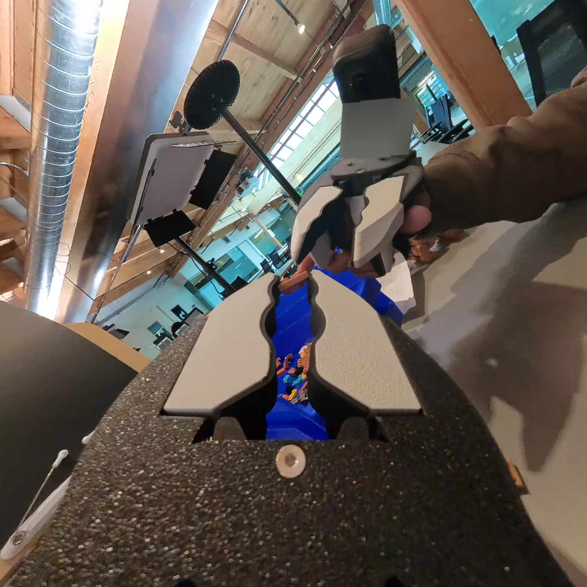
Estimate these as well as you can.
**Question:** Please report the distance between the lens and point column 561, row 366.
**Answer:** Maybe 182 mm.

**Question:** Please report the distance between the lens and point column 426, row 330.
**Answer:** Maybe 314 mm.

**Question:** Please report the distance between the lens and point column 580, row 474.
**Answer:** Maybe 138 mm.

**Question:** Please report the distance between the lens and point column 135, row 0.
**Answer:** Maybe 1649 mm.

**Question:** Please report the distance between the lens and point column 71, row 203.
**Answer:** Maybe 2778 mm.

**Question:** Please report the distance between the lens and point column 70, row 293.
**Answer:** Maybe 4072 mm.

